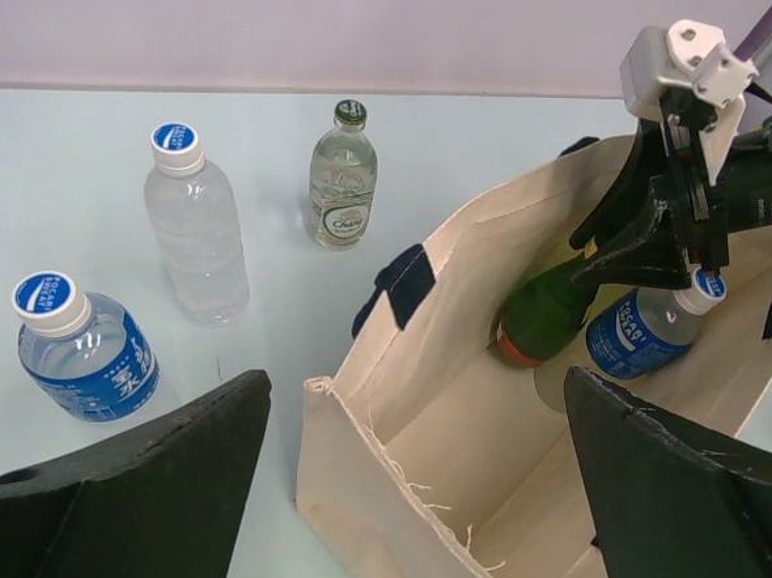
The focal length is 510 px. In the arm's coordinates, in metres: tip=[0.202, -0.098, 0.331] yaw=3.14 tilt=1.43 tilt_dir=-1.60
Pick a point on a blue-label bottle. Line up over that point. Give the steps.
Blue-label bottle: at (640, 334)
Where the gripper would land: (381, 451)
Gap right in the picture: about 0.209 m
Gap up in the picture: about 0.130 m
Picture right, in the arm's axes = (cos(yaw), sin(yaw)) = (cos(3.14), sin(3.14)) = (-1.000, 0.002)
Picture up, in the arm's axes = (-sin(yaw), cos(yaw)) = (-0.002, -1.000)
Move = gap right * picture right + gap up * picture up = 0.209 * (-1.000, 0.002) + 0.130 * (-0.002, -1.000) = (-0.209, -0.130) m
Target = tip + move = (0.202, -0.098) + (-0.209, -0.130) = (-0.007, -0.228) m
Length of the move = sqrt((-0.209)^2 + (-0.130)^2) = 0.246 m
Lined up already (within 0.02 m)? 0.246 >= 0.02, so no
